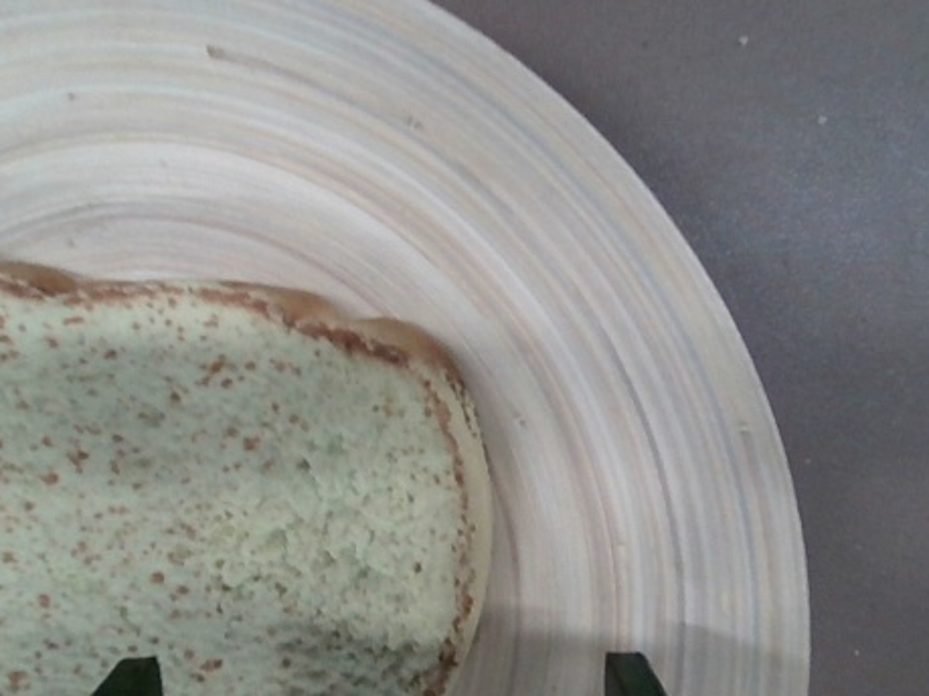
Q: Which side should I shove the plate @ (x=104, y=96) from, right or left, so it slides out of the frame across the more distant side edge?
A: left
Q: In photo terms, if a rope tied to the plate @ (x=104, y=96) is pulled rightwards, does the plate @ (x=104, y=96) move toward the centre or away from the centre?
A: toward the centre
